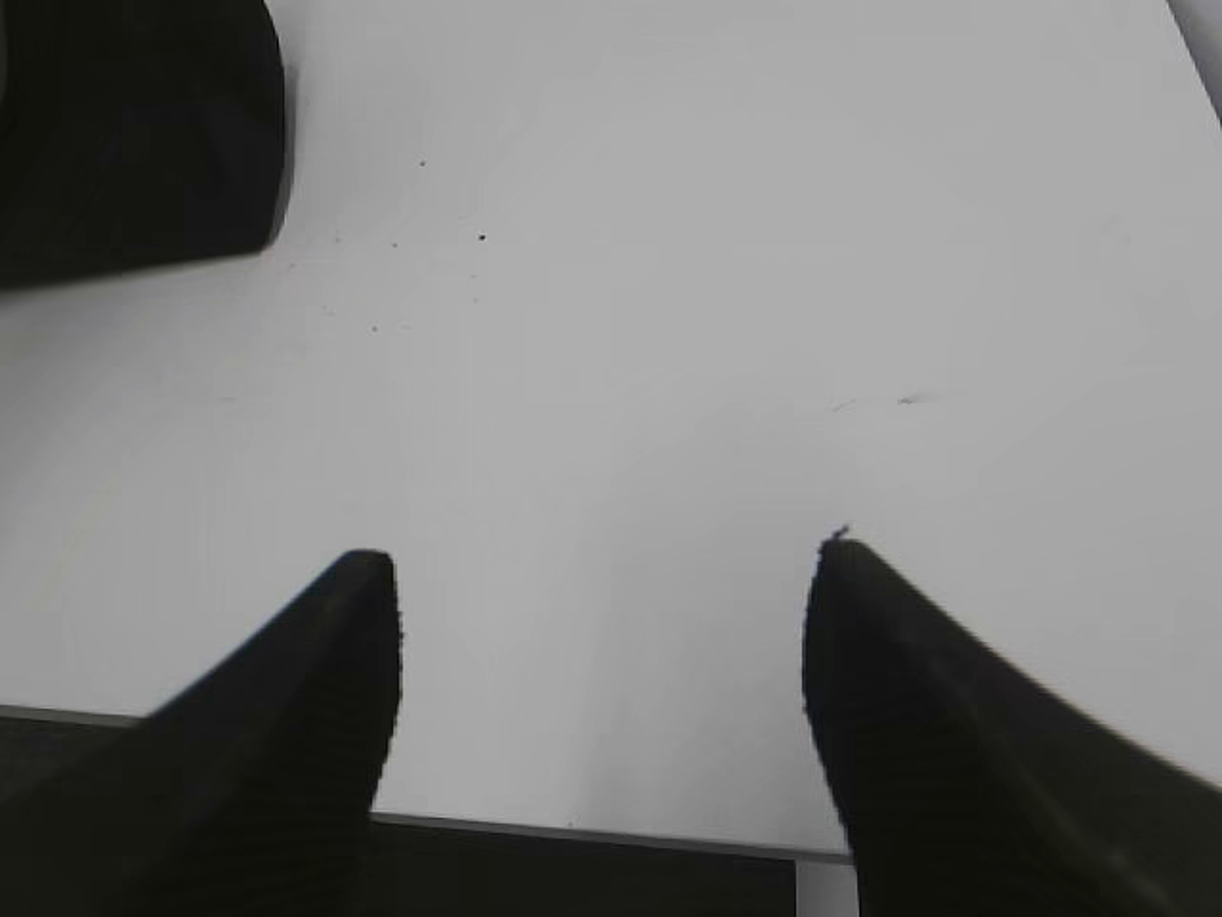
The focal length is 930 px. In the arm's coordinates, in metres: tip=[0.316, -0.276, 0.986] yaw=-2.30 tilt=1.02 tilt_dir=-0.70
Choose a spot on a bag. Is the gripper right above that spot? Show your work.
Bag: pixel (134, 136)
Spot straight below the gripper: (629, 881)
Offset right in the picture ≈ -0.204 m
Offset up in the picture ≈ 0.283 m
Picture right, in the arm's axes = (cos(yaw), sin(yaw)) = (cos(-2.30), sin(-2.30)) = (-0.666, -0.746)
Picture up, in the arm's axes = (-sin(yaw), cos(yaw)) = (0.746, -0.666)
Move = offset right × picture right + offset up × picture up = -0.204 × (-0.666, -0.746) + 0.283 × (0.746, -0.666) = (0.347, -0.036) m
New position = tip + move = (0.316, -0.276) + (0.347, -0.036) = (0.663, -0.312) m
Length of the move = √(0.347² + (-0.036)²) = 0.349 m
Lined up (within 0.02 m)? 0.349 ≥ 0.02, so no
